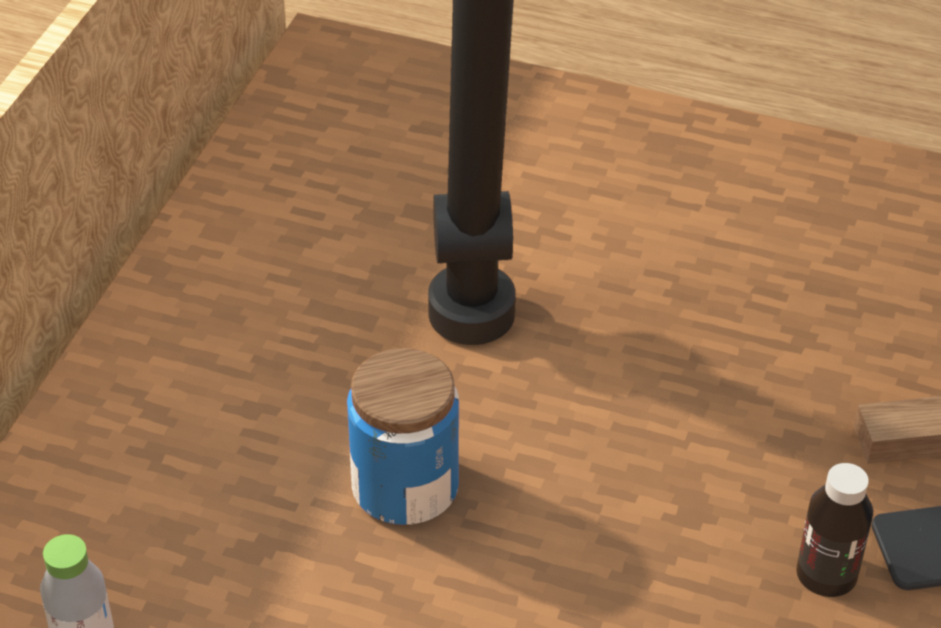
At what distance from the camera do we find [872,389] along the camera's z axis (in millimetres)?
1674

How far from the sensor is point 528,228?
1.816 meters

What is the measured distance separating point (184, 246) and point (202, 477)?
28.1 centimetres

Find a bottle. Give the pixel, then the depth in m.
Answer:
[836,532], 1.463 m

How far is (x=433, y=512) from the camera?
5.110ft

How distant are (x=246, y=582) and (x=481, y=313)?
32.3 centimetres

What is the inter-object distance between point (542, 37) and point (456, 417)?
75.94 inches

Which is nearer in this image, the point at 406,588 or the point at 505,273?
the point at 406,588

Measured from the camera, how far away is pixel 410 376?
151.0cm

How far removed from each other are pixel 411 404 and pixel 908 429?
42.2 cm

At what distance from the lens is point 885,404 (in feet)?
5.331

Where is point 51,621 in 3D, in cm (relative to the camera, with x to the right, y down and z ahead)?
(-30.2, 22.2, 140.9)

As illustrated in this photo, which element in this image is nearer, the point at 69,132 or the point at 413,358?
the point at 413,358

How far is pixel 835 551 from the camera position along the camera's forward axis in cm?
147.7

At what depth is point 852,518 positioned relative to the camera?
4.785ft

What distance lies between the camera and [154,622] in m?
1.495

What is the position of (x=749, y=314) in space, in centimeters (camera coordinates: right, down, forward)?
(24.9, 0.0, 173.8)

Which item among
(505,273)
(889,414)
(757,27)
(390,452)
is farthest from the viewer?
(757,27)
